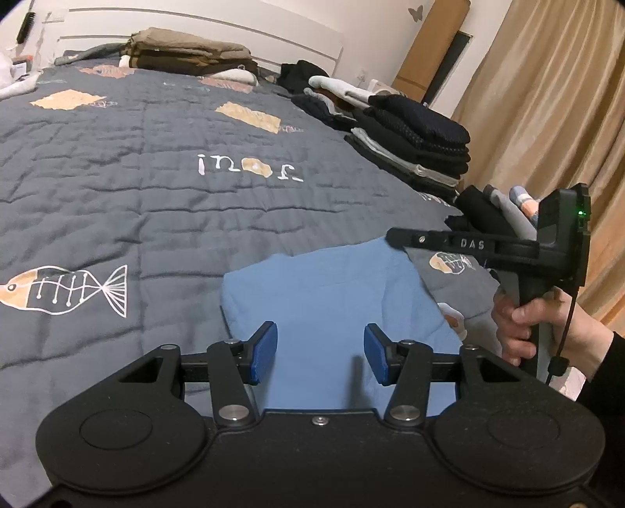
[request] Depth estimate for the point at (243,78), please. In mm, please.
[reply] 1154 millimeters, roughly.
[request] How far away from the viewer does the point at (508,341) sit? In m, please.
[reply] That's 0.226 meters.
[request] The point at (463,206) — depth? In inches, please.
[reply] About 23.3 inches.
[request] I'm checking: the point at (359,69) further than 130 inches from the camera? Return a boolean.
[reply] False
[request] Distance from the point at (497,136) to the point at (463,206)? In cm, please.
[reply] About 113.2 centimeters, straight-line.
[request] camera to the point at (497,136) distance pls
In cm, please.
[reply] 131.3 centimeters.
